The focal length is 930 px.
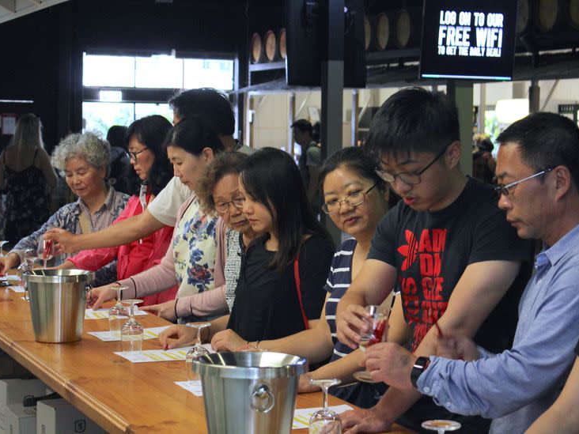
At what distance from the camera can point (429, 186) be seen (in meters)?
2.53

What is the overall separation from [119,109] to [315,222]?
13.4m

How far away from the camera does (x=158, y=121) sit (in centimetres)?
500

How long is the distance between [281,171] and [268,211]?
158 mm

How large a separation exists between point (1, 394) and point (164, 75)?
13004 millimetres

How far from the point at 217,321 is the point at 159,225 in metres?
1.28

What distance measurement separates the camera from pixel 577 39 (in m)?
9.28

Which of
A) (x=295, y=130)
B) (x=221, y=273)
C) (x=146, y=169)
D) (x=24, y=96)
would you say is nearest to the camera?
(x=221, y=273)

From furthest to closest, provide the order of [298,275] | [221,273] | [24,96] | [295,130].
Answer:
[24,96], [295,130], [221,273], [298,275]

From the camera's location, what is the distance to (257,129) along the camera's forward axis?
1713 cm

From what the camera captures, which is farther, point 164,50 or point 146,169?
point 164,50

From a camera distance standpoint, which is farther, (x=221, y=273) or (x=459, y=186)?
(x=221, y=273)

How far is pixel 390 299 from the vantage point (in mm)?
3010

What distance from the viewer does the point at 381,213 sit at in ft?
10.3

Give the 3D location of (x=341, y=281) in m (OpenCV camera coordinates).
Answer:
(0.17, 0.21, 3.11)

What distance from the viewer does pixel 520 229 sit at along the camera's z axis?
89.5 inches

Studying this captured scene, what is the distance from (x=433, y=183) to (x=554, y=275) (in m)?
0.47

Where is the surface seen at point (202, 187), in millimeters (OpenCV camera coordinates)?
(-362, -121, 3868)

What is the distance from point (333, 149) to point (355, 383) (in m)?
3.56

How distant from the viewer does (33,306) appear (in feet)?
11.7

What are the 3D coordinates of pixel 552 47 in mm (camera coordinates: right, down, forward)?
(2738, -1771, 9689)

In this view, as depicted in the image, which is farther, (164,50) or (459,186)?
(164,50)

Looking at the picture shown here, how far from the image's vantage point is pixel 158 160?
504 centimetres
